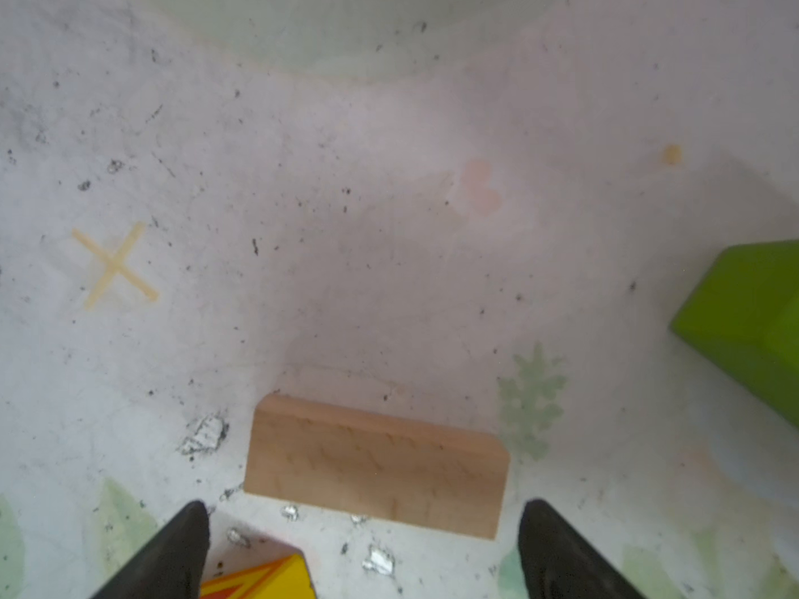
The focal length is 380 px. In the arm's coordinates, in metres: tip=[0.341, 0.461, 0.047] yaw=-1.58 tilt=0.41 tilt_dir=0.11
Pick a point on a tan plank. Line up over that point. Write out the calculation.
Tan plank: at (376, 467)
Spot straight below the gripper: (363, 487)
Gap right in the image: about 0.004 m
Gap up in the image: about 0.005 m
Image right, in the arm's axes = (cos(yaw), sin(yaw)) = (cos(-1.58), sin(-1.58)) = (-0.009, -1.000)
Image up, in the arm's axes = (-sin(yaw), cos(yaw)) = (1.000, -0.009)
Move = gap right * image right + gap up * image up = 0.004 * (-0.009, -1.000) + 0.005 * (1.000, -0.009) = (0.005, -0.004) m
Target = tip + move = (0.341, 0.461) + (0.005, -0.004) = (0.346, 0.457) m
Length of the move = sqrt(0.005^2 + (-0.004)^2) = 0.006 m
Lined up before moving (within 0.02 m)? 0.006 < 0.02, so yes
